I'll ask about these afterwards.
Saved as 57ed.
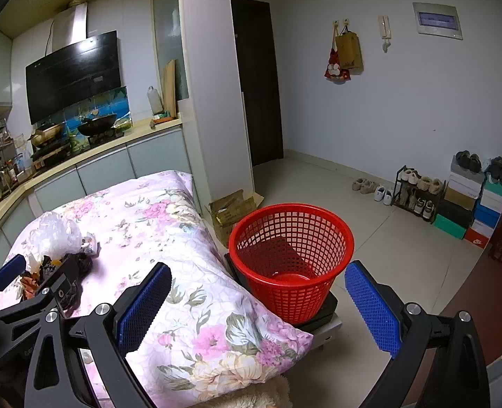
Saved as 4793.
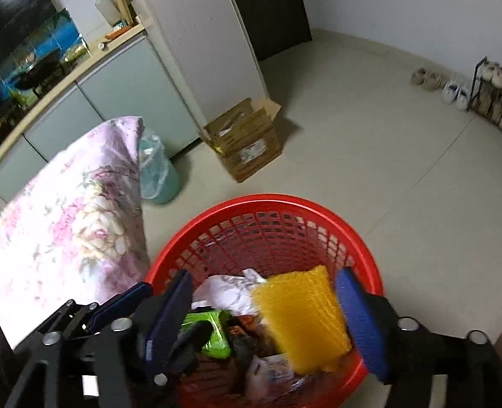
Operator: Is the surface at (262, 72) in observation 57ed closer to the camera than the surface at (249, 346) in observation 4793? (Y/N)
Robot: N.
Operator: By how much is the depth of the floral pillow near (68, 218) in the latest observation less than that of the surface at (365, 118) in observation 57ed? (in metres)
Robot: 1.30 meters.
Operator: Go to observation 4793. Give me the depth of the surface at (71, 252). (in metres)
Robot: 0.26 meters.
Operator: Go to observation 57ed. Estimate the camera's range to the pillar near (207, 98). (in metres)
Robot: 1.05 meters.
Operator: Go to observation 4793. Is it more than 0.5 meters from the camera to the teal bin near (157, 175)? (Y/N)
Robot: Y.
